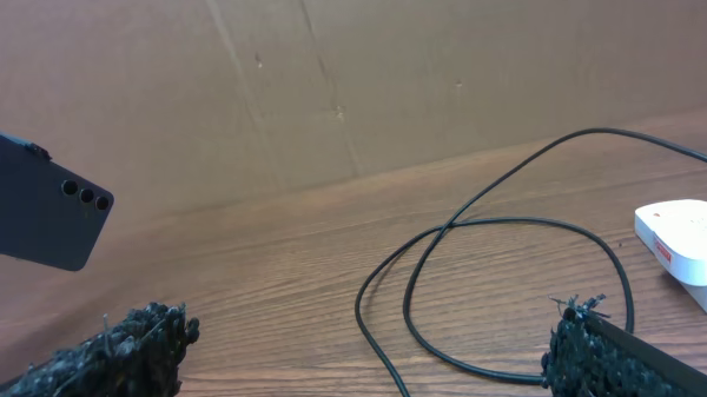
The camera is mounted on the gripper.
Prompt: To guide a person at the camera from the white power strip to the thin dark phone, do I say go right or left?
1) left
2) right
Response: 1

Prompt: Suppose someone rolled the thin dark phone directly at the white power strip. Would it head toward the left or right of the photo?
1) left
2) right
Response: 2

